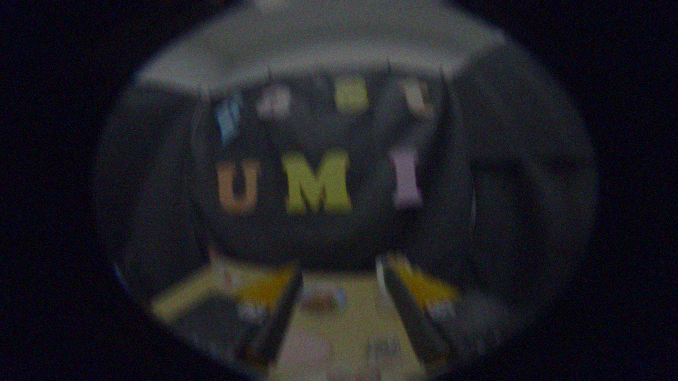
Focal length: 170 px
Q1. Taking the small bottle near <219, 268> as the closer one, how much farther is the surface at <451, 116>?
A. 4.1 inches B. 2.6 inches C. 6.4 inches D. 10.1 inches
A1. D. 10.1 inches

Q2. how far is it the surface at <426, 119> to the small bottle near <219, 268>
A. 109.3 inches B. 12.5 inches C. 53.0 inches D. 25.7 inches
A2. C. 53.0 inches

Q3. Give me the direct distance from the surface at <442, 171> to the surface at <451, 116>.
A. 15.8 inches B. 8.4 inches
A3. A. 15.8 inches

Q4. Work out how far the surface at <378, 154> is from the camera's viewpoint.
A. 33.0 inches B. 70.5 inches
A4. A. 33.0 inches

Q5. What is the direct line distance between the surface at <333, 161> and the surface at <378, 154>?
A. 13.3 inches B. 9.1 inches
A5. B. 9.1 inches

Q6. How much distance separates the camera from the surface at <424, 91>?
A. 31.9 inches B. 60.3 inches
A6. A. 31.9 inches

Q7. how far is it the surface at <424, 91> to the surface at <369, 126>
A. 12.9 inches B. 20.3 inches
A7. B. 20.3 inches

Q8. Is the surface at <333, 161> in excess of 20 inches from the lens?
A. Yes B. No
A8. A. Yes

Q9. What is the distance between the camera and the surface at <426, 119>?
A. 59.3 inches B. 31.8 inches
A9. B. 31.8 inches

